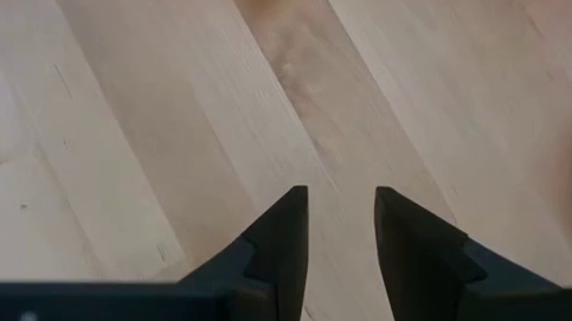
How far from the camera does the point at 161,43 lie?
0.734ft

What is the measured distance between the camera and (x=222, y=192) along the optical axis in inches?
8.50

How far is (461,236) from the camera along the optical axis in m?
0.073

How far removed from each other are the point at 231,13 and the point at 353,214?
0.134 meters

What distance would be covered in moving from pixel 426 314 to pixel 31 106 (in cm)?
24.6

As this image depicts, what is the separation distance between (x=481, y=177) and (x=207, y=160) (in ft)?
0.493

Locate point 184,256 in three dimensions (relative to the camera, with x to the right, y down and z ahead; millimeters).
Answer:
(-56, 53, 217)

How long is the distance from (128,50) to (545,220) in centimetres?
25.2

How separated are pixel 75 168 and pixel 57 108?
3.8 centimetres

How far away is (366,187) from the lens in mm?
207

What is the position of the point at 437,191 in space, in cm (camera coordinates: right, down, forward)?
(8.2, 1.7, 20.2)

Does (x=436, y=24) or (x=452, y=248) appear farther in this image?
(x=436, y=24)

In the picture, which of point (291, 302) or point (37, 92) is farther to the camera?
point (37, 92)

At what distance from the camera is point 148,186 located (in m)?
0.221

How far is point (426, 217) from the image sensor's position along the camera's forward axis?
0.082 meters

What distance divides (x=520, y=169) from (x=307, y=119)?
4.67 inches

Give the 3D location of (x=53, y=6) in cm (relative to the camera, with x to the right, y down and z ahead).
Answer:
(-13.9, -9.3, 23.3)

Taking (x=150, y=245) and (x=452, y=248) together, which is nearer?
(x=452, y=248)

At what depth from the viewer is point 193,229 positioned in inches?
8.54

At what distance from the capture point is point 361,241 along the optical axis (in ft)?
0.676

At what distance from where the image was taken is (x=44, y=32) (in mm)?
233
